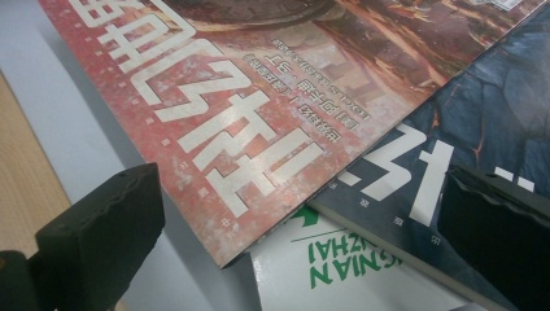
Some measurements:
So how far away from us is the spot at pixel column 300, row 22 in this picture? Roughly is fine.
The spot at pixel column 300, row 22 sits about 0.14 meters away.
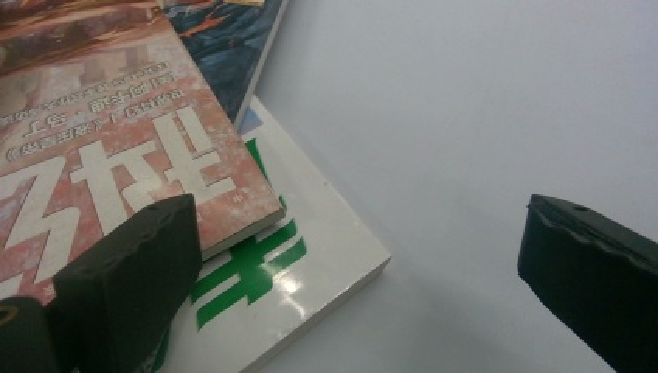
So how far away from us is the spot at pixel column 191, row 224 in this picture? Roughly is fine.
The spot at pixel column 191, row 224 sits about 0.08 meters away.
